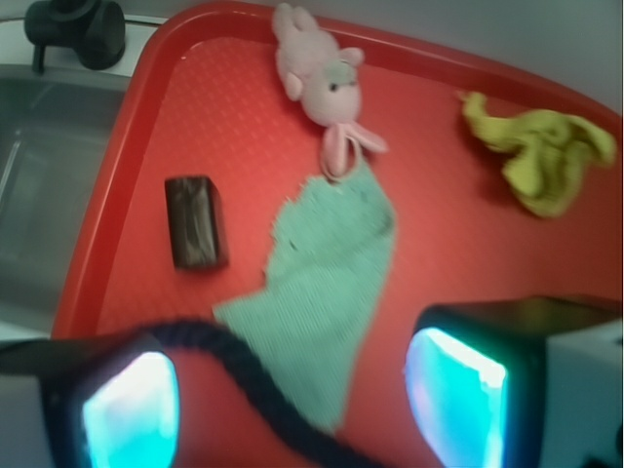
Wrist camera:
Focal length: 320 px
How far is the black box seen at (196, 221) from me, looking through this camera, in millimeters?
~156mm.
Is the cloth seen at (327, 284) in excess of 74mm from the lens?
Yes.
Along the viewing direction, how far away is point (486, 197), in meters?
~0.205m.
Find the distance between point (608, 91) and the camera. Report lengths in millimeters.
~205mm.
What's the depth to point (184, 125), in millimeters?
~202mm.
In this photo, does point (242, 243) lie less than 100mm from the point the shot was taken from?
No.
